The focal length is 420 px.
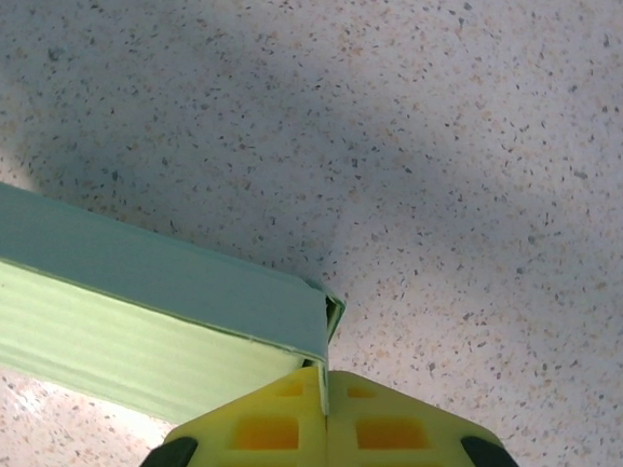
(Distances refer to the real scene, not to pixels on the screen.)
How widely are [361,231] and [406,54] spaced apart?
0.10m

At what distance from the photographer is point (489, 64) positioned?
0.22 metres

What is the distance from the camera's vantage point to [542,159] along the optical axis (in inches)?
8.66

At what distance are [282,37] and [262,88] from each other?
3.0 cm

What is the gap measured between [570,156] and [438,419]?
8.05 inches

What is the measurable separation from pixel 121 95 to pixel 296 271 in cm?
13.0

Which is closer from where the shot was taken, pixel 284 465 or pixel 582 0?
pixel 284 465

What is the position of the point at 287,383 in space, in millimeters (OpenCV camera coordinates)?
(-5, 29, 83)

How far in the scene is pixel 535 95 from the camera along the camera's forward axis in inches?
8.74

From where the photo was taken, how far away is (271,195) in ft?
0.72

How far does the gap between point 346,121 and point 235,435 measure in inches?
7.13

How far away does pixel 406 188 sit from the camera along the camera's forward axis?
8.62 inches

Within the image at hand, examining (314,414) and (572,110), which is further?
(572,110)

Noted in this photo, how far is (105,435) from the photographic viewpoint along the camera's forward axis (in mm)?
211

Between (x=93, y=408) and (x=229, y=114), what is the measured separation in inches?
6.45

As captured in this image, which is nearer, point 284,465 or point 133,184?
point 284,465

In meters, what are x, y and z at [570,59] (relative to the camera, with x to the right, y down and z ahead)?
(0.140, -0.094, 0.223)

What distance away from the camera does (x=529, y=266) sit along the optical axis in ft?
0.71

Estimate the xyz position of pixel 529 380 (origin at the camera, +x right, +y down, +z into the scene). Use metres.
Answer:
(0.112, 0.076, 0.213)

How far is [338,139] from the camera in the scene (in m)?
0.22

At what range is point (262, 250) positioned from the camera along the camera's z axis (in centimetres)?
21.7
